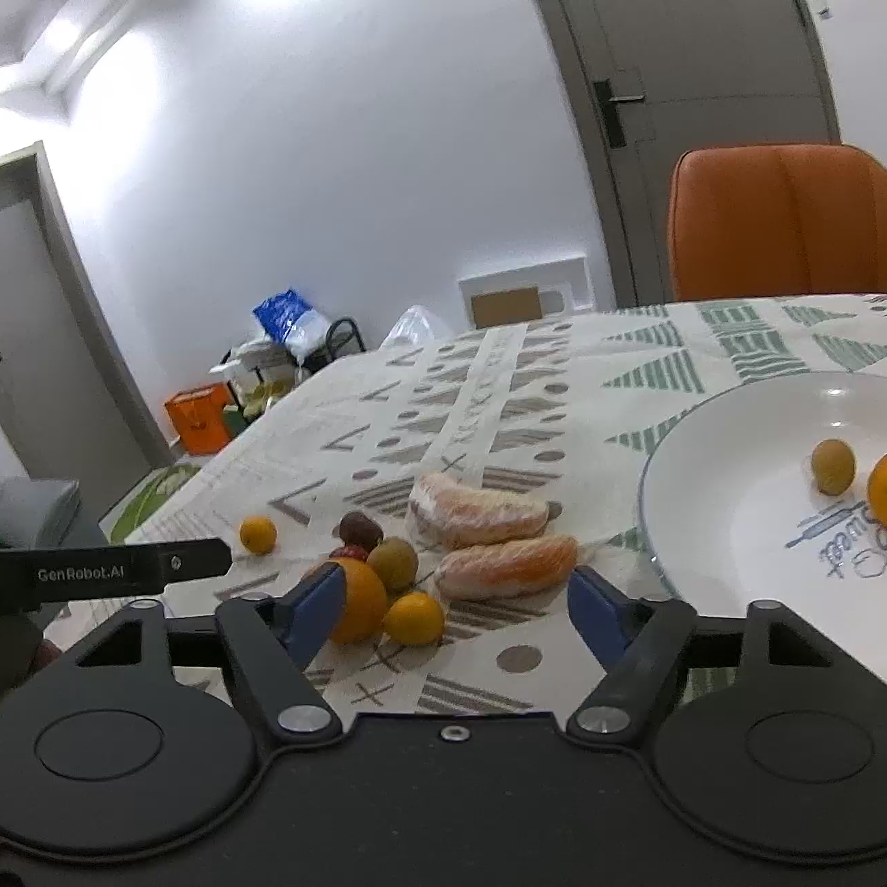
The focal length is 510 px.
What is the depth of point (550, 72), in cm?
125.7
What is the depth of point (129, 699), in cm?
5.2
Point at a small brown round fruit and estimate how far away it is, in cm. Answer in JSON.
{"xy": [833, 460], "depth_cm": 19.5}
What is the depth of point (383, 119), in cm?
148.6
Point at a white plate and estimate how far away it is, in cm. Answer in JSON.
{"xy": [738, 525], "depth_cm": 20.9}
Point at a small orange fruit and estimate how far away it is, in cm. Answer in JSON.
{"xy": [415, 617], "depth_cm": 21.1}
